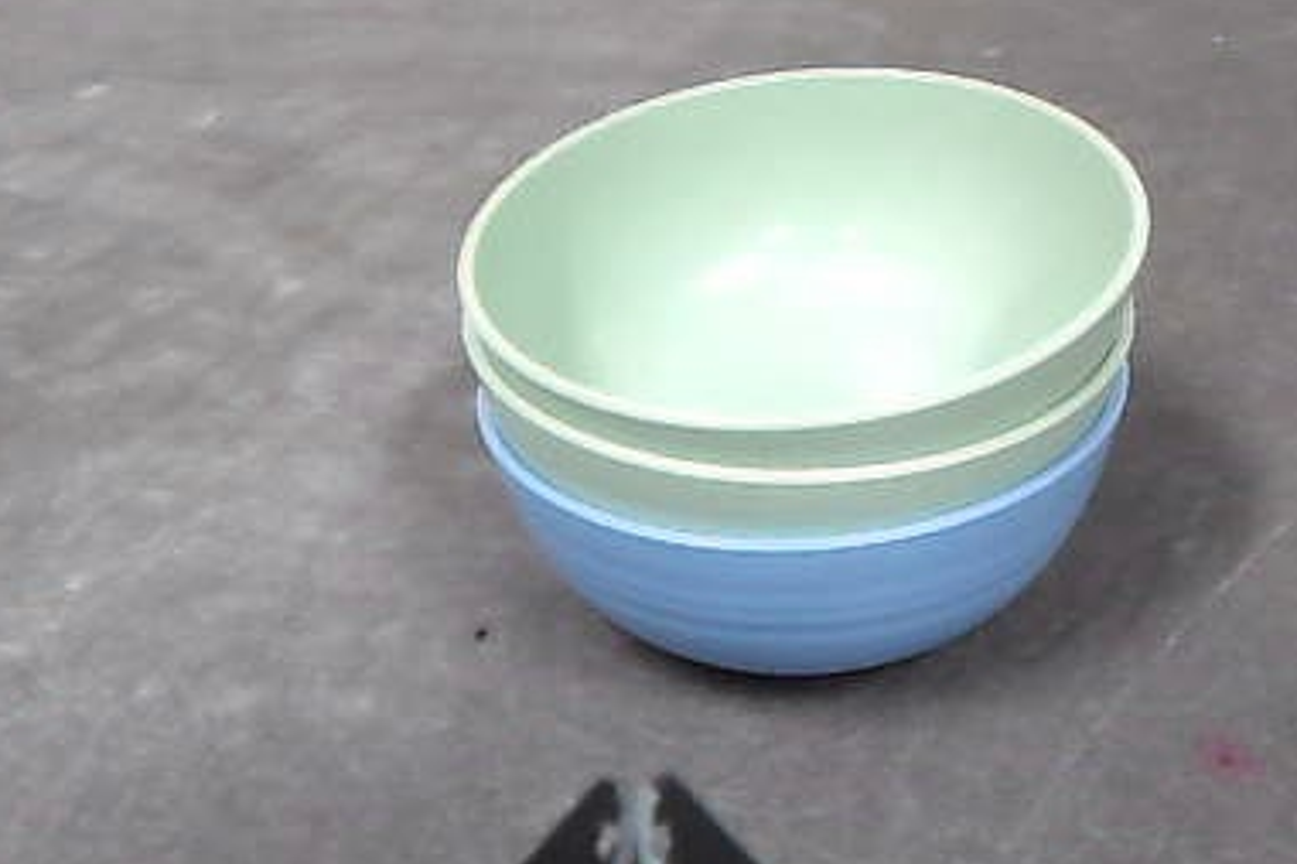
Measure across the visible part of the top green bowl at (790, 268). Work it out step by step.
Physical size ~ 12.7 cm
Opposite edges: (462, 268), (1134, 268)
Size in pixels = 1134 - 462 = 672 px
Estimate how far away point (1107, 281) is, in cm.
29.0
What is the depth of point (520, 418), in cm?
28.4
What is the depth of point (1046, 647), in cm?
32.8
